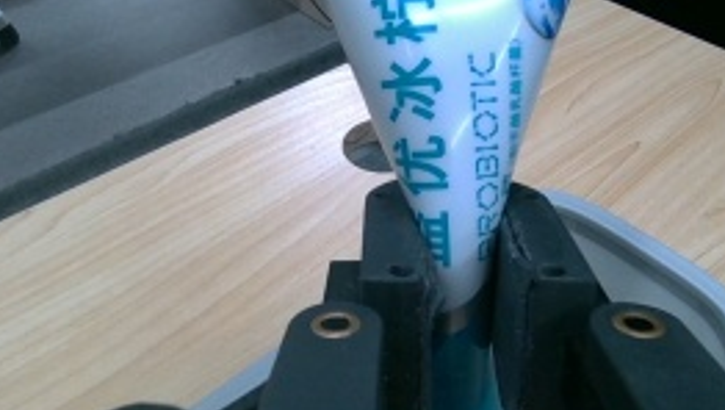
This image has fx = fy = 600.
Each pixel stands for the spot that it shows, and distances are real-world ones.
Operator: Tell me the distance between the spot at 427,76 and the spot at 424,170.
Robot: 1.3 centimeters
Operator: How far apart, point to point, are the spot at 73,209 and the spot at 112,303?
A: 15.5 centimeters B: 7.4 centimeters C: 32.7 centimeters
Robot: B
Operator: Please tell me the depth of the spot at 112,303 as seen from the camera.
A: 28.3 centimeters B: 43.0 centimeters
Robot: A
Operator: How far from the camera would you say the spot at 651,331 is?
A: 4.8 centimeters B: 6.9 centimeters
Robot: B
Operator: The spot at 576,1 — depth?
A: 46.9 centimeters B: 93.7 centimeters
Robot: A
Operator: Report the depth value at the spot at 427,76.
A: 10.9 centimeters B: 7.7 centimeters
Robot: B
